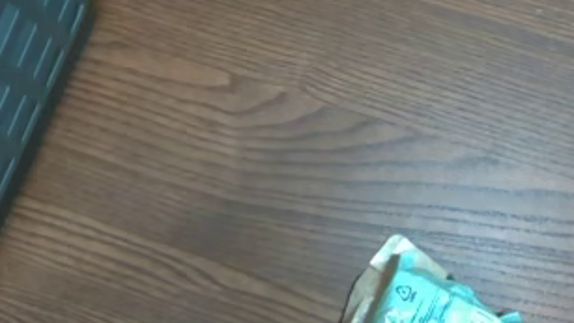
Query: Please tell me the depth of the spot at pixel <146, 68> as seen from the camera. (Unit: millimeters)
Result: Approximately 423 mm
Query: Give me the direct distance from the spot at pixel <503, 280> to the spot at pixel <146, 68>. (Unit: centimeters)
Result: Approximately 27.7 cm
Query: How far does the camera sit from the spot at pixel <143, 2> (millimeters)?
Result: Approximately 431 mm
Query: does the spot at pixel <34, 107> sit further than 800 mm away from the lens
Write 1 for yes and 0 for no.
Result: 0
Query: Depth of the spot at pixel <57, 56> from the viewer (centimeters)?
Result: Approximately 37.4 cm
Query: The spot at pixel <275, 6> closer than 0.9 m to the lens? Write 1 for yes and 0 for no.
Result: 1
